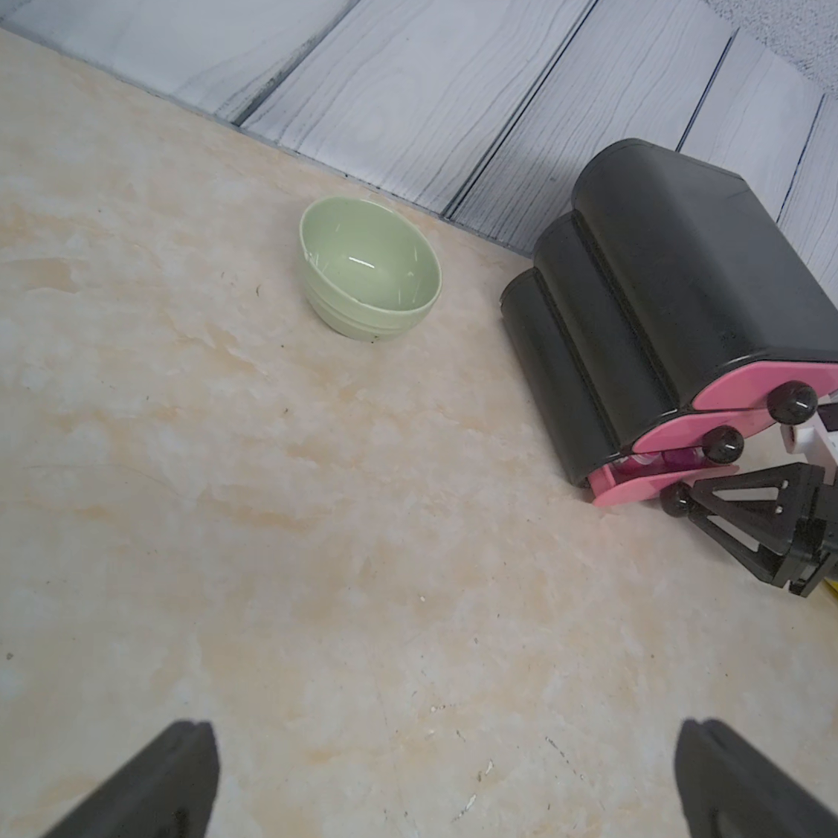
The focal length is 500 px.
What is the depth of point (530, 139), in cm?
48.5
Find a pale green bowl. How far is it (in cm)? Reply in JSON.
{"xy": [372, 268], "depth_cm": 41.3}
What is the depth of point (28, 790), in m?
0.21
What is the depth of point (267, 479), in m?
0.32
